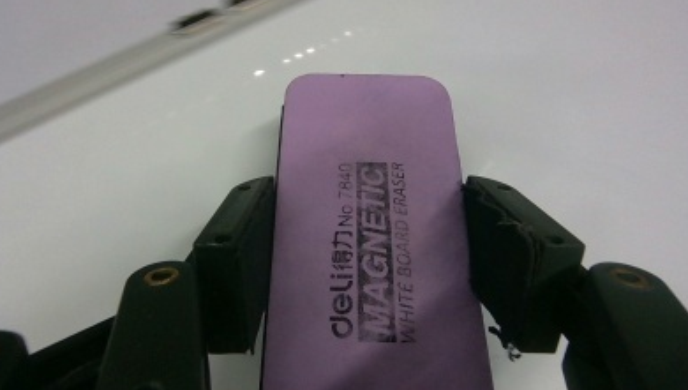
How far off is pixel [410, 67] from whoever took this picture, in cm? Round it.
~16 cm
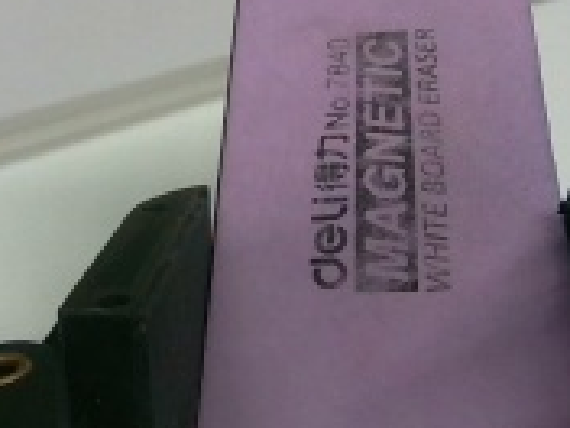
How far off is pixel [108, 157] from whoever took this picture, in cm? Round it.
~22 cm
